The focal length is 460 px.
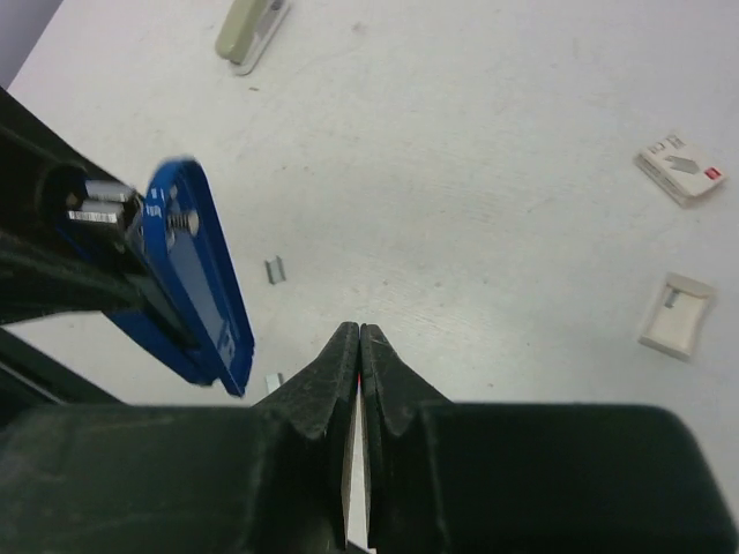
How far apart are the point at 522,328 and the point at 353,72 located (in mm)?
301

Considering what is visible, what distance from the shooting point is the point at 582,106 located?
38.0 cm

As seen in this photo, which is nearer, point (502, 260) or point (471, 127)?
point (502, 260)

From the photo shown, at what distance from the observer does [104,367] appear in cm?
44.3

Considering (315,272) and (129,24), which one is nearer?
(315,272)

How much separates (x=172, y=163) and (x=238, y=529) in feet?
0.422

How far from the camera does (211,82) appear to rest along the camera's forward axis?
511 mm

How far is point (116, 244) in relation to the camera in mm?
150

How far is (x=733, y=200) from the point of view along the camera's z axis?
0.328 meters

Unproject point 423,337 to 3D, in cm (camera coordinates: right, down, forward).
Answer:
(4.5, 5.0, 36.3)

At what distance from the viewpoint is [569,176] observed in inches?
14.44

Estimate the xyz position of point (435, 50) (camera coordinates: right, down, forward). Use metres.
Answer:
(0.067, -0.218, 0.438)

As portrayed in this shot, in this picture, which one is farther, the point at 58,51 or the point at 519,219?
the point at 58,51

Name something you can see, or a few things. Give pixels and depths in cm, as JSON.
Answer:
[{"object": "stapler", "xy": [198, 271], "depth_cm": 15.9}, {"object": "small white box", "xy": [681, 170], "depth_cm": 32.7}]

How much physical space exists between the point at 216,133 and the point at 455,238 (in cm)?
28.7

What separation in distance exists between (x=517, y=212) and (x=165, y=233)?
30.2cm

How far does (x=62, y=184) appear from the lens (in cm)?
15.2

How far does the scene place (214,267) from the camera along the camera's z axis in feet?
0.573
